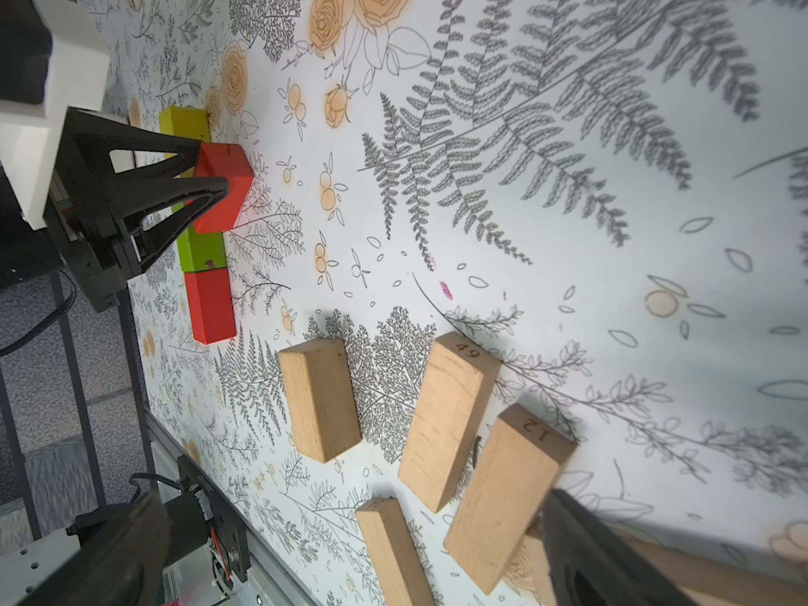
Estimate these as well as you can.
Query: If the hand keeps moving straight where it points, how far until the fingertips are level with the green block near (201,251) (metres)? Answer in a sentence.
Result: Projected onto the approach axis, the distance from the fingertips to the green block near (201,251) comes to 0.235 m.
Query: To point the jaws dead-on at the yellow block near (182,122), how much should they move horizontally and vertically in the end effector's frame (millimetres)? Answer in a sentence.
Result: In the end effector's frame, pointing the fingers straight at the yellow block near (182,122) calls for a shift of 132 mm left and 64 mm up.
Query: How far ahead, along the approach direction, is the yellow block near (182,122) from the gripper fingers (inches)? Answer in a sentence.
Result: The approach depth from the fingertips to the yellow block near (182,122) is about 10.2 in.
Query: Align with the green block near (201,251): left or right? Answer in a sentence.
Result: In this image, the green block near (201,251) sits on the gripper's left.
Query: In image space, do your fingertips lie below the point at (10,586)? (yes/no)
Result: No.
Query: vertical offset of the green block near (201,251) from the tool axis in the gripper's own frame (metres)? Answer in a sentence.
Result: For the arm to point straight at the green block near (201,251), its up/down shift in the gripper's own frame is 0.027 m down.
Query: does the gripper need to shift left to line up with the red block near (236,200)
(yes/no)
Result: Yes.
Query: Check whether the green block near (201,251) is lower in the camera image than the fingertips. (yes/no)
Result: No.
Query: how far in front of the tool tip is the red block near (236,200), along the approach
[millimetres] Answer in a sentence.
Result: The gripper's remaining advance to be level with the red block near (236,200) is 221 mm.
